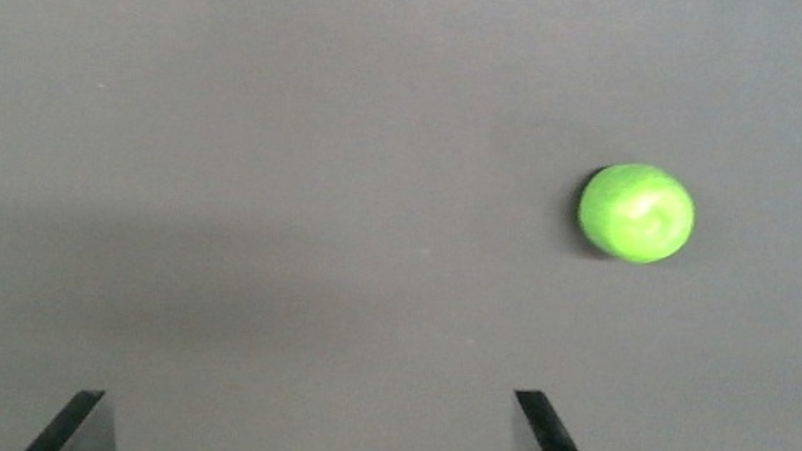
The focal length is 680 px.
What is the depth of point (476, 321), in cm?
55.8
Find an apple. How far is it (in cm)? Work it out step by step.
Position in the image: (638, 211)
Edge pixels: (576, 214), (694, 214)
Size in the image = 694 - 576 = 118 px
Actual size: about 8.2 cm
Depth = focal length * actual size / size in the image = 680 * 8.2 / 118 = 47.3 cm
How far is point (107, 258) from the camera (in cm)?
55.9
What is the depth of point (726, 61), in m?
0.514
